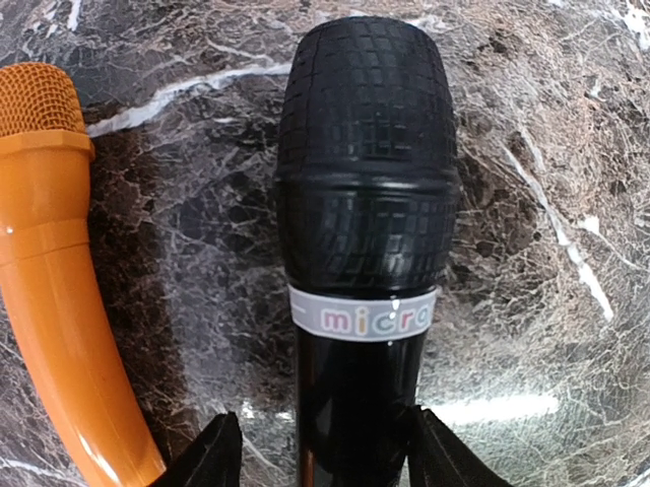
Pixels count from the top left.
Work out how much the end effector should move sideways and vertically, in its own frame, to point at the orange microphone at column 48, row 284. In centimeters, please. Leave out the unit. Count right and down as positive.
-8.0, -4.4
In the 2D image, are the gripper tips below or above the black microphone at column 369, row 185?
Below.
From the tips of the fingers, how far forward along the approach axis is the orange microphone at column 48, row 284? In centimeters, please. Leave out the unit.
0.5
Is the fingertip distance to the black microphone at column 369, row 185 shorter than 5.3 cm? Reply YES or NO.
NO.
